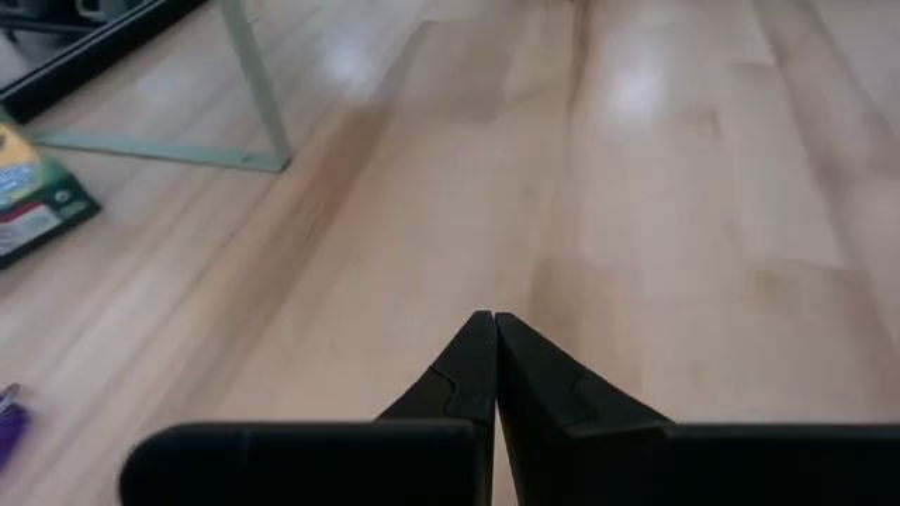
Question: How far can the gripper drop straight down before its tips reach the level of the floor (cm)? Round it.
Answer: 7

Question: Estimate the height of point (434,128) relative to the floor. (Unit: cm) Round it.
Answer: 0

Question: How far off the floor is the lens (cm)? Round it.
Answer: 17

